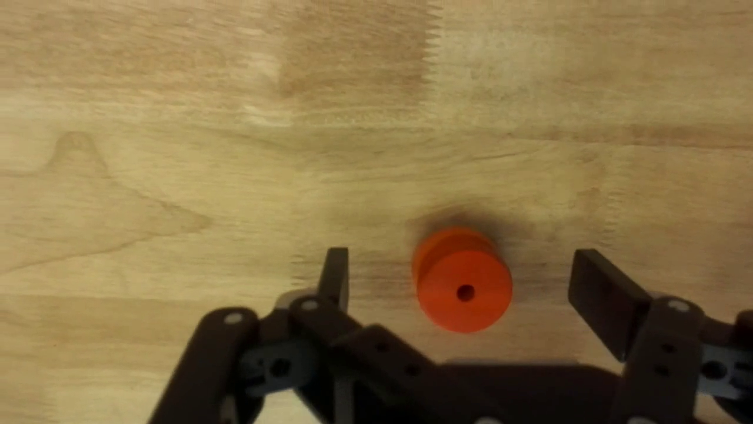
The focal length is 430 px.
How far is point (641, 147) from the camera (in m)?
0.17
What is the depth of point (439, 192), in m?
0.17
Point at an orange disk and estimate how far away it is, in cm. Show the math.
Position in the image: (465, 312)
Opposite edges: (430, 234), (489, 326)
Size in pixels = sqrt((489 - 430)**2 + (326 - 234)**2) = 109 px
True size ~ 4.2 cm
Distance = focal length * true size / size in pixels = 430 * 4.2 / 109 = 16.6 cm
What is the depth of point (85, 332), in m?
0.19
